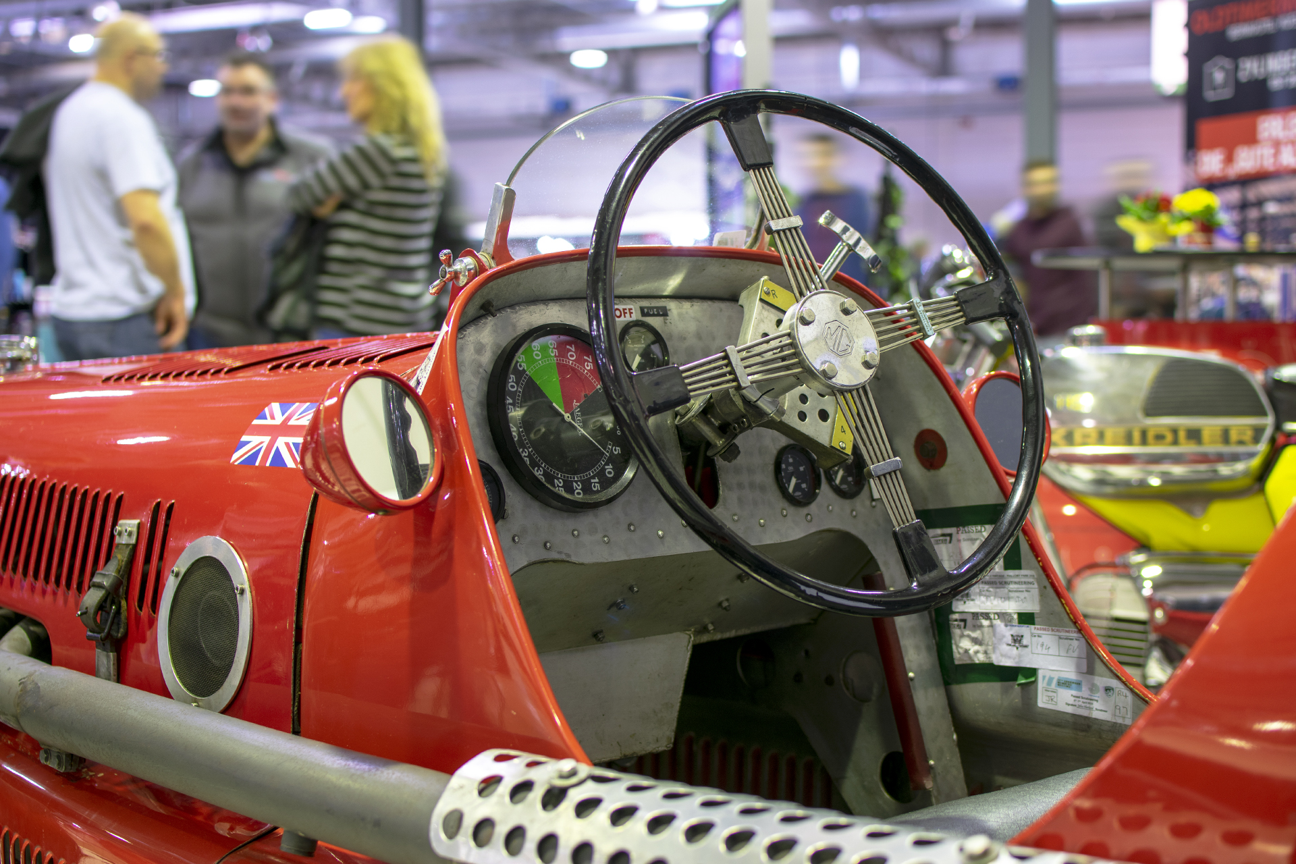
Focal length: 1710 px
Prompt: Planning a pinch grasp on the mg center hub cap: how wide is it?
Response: approximately 9 centimeters

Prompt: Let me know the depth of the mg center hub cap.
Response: approximately 137 centimeters

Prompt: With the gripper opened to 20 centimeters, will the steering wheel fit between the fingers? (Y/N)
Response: N

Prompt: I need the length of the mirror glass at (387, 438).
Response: approximately 10 centimeters

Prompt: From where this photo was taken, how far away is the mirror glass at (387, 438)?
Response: approximately 135 centimeters

